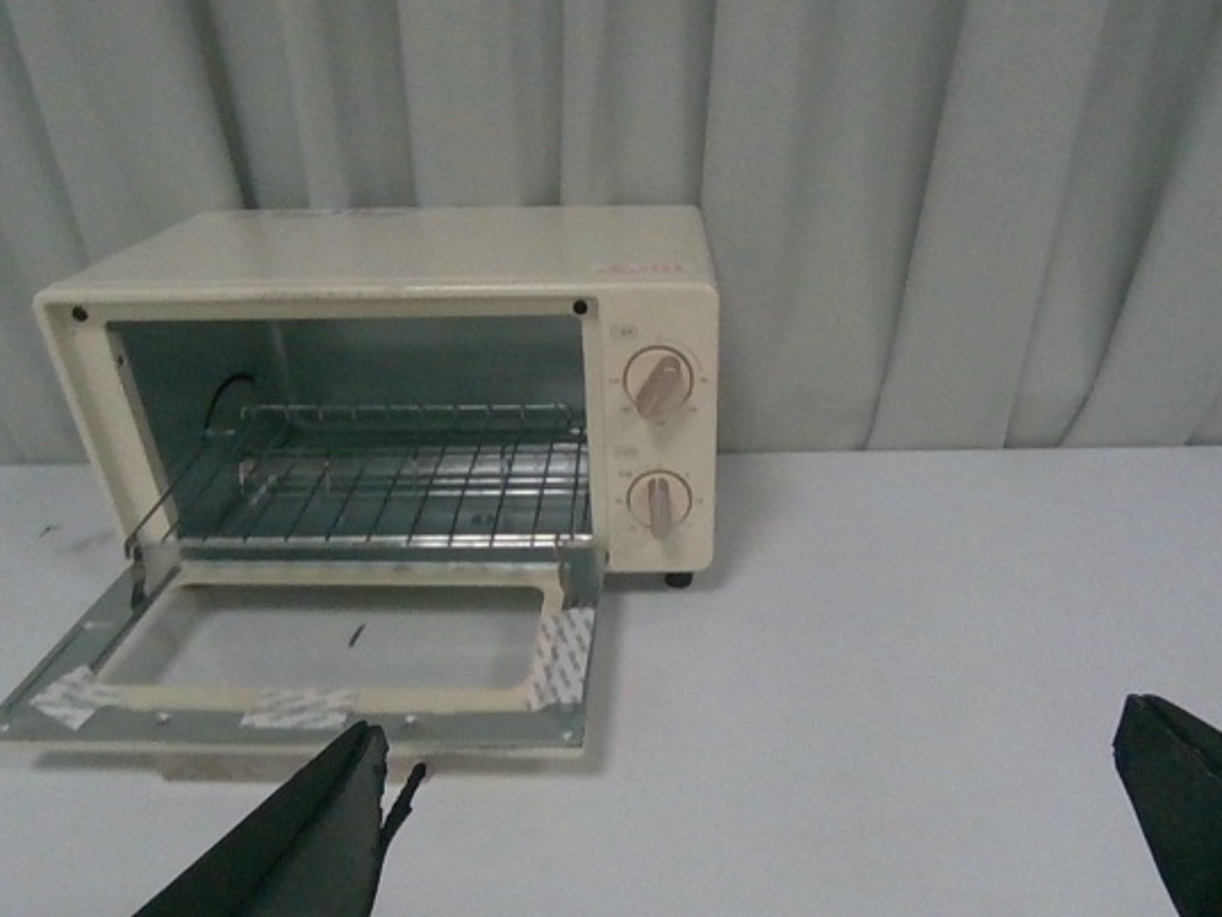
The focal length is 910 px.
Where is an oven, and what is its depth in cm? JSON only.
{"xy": [381, 435], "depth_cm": 66.2}
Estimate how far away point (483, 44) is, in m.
0.554
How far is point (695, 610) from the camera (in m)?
0.563
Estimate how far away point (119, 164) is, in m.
0.583
